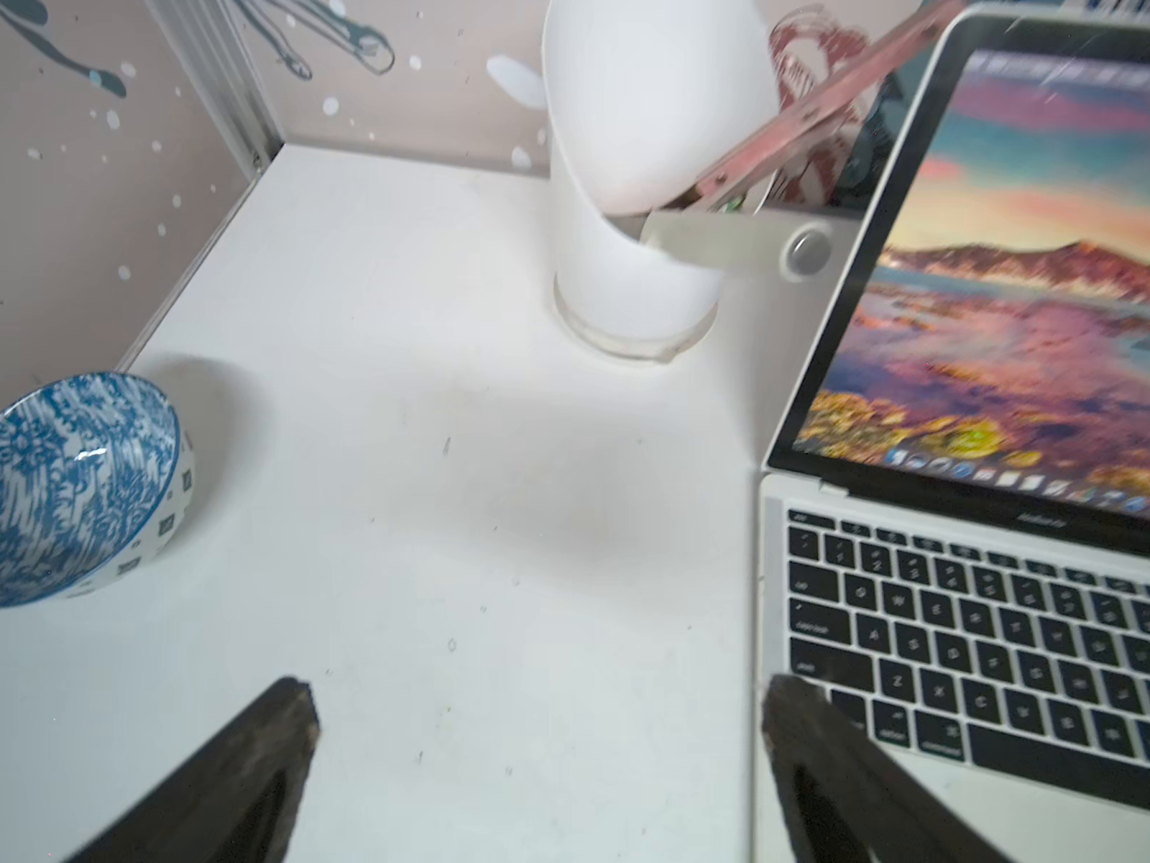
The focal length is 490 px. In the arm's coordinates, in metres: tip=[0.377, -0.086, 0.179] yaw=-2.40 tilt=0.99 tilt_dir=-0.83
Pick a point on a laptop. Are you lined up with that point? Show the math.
Laptop: at (1002, 480)
Where the gripper would land if it went straight down: (539, 709)
Error right in the picture ≈ 0.250 m
Error up in the picture ≈ 0.100 m
Picture right, in the arm's axes = (cos(yaw), sin(yaw)) = (cos(-2.40), sin(-2.40)) = (-0.737, -0.675)
Picture up, in the arm's axes = (-sin(yaw), cos(yaw)) = (0.675, -0.737)
Move = error right × picture right + error up × picture up = 0.250 × (-0.737, -0.675) + 0.100 × (0.675, -0.737) = (-0.117, -0.242) m
Target = tip + move = (0.377, -0.086) + (-0.117, -0.242) = (0.260, -0.328) m
Length of the move = √((-0.117)² + (-0.242)²) = 0.269 m
Lined up (within 0.02 m)? 0.269 ≥ 0.02, so no
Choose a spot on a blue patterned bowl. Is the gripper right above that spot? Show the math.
Blue patterned bowl: at (62, 492)
Where the gripper would land if it went straight down: (539, 709)
Error right in the picture ≈ -0.275 m
Error up in the picture ≈ 0.101 m
Picture right, in the arm's axes = (cos(yaw), sin(yaw)) = (cos(-2.40), sin(-2.40)) = (-0.737, -0.675)
Picture up, in the arm's axes = (-sin(yaw), cos(yaw)) = (0.675, -0.737)
Move = error right × picture right + error up × picture up = -0.275 × (-0.737, -0.675) + 0.101 × (0.675, -0.737) = (0.271, 0.111) m
Target = tip + move = (0.377, -0.086) + (0.271, 0.111) = (0.648, 0.025) m
Length of the move = √(0.271² + 0.111²) = 0.293 m
Lined up (within 0.02 m)? 0.293 ≥ 0.02, so no
